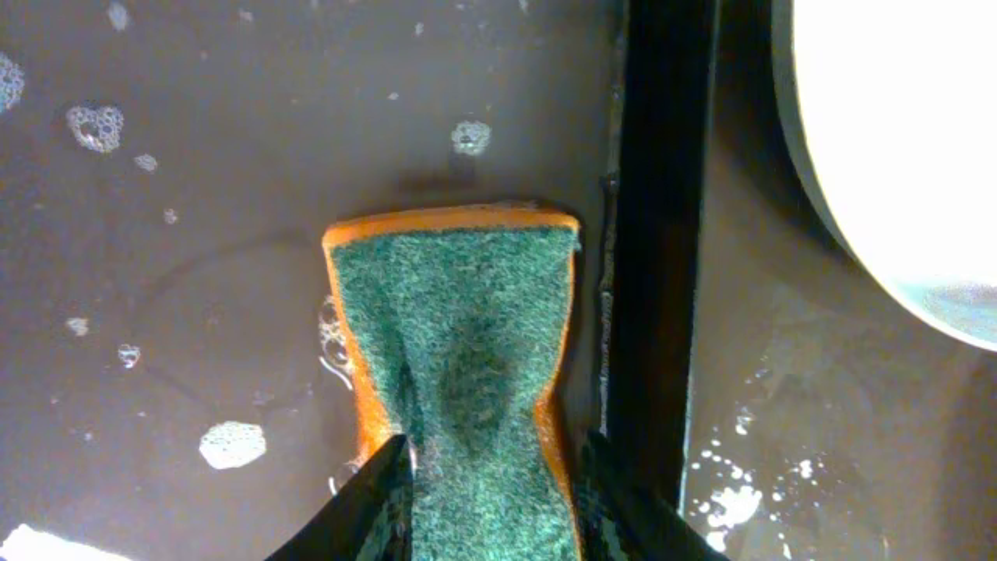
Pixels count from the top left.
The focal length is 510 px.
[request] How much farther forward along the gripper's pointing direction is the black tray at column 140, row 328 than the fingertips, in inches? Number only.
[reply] 1.2
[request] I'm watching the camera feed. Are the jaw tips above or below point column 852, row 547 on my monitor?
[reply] above
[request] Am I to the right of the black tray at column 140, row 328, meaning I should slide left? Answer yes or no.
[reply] yes
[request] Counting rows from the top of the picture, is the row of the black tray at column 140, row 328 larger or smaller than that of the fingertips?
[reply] smaller
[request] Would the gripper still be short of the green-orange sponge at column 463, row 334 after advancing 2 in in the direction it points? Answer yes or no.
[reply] no
